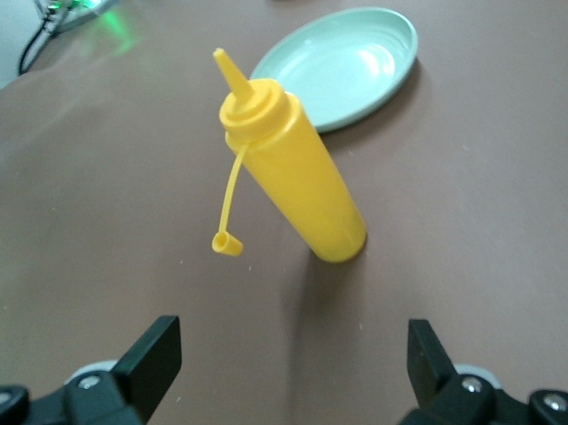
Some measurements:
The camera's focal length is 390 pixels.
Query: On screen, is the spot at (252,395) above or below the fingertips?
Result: below
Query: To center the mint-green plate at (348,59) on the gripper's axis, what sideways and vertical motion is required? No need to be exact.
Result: right 2 inches; up 7 inches
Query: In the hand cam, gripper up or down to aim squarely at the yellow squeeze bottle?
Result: up
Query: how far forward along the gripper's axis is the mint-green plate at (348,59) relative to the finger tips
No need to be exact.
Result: around 12 inches
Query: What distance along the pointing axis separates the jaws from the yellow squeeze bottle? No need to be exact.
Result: around 2 inches
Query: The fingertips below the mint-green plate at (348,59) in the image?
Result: yes
